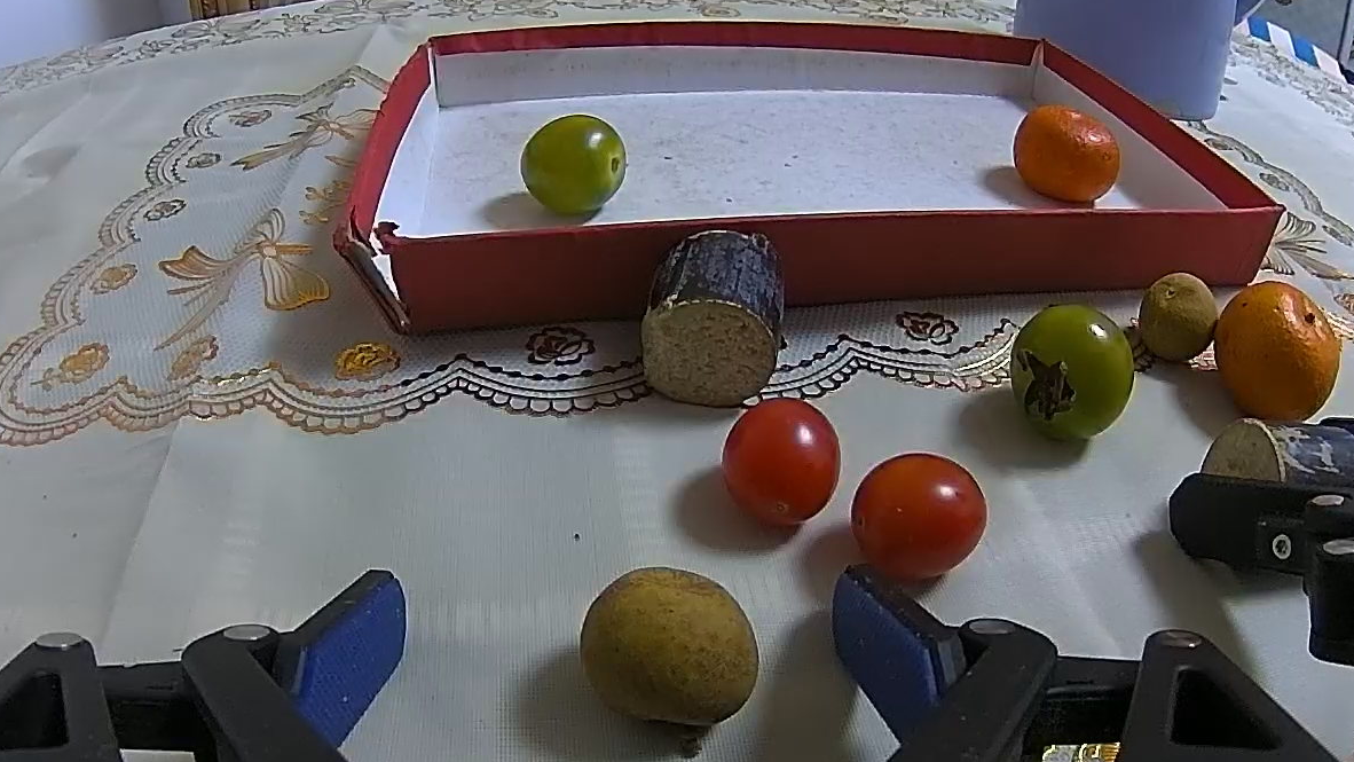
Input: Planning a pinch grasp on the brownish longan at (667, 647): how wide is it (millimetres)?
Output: 30 millimetres
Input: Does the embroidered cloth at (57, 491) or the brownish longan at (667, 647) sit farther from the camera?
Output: The embroidered cloth
